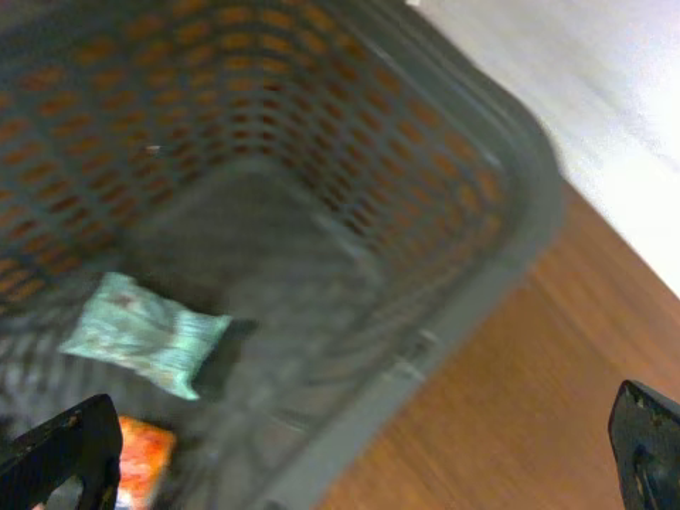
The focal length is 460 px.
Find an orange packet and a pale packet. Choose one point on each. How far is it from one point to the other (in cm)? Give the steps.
Orange packet: pixel (143, 454), depth ≈ 37.5 cm
Pale packet: pixel (149, 337), depth ≈ 41.3 cm
Gap in the image plane ≈ 9.0 cm
Depth gap = 41.3 - 37.5 = 3.8 cm
Distance = √(gap in the image plane² + depth gap²) = √(9.0² + 3.8²) = 9.8 cm
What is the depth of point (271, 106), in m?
0.448
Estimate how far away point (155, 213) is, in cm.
47.4
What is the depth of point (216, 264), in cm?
47.2
